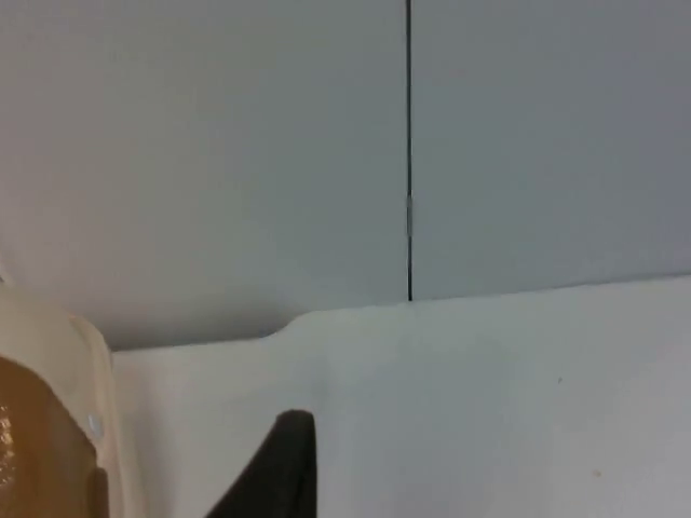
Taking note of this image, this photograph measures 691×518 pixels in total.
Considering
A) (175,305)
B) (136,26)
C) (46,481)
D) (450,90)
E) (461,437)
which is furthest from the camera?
(175,305)

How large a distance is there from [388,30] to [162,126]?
19.7 centimetres

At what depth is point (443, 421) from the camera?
2.025ft

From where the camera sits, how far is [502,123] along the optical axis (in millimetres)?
561

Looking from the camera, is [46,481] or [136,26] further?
[136,26]

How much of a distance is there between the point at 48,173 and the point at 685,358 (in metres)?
0.612

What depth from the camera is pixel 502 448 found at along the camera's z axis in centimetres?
59.5

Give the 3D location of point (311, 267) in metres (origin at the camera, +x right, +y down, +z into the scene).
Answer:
(-0.034, -0.011, 0.675)

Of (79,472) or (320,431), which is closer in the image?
(79,472)

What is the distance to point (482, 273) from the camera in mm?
698

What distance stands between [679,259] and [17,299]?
0.630m

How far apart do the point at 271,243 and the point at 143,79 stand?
0.652 feet

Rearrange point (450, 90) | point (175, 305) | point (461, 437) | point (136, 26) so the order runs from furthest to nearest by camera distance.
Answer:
1. point (175, 305)
2. point (461, 437)
3. point (450, 90)
4. point (136, 26)

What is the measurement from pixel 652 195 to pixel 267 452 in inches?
24.63

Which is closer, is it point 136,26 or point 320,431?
point 136,26

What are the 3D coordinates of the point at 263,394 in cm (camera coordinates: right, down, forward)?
(-8.0, 11.6, 65.4)

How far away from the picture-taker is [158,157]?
563 mm

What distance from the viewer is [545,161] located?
1.950ft

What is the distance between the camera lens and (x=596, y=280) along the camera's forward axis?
717 millimetres

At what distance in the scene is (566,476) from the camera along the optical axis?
0.572 metres

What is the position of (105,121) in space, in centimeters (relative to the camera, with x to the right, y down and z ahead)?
(-19.3, -12.6, 53.5)

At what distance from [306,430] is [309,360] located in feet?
1.890

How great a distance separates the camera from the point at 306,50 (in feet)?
1.648
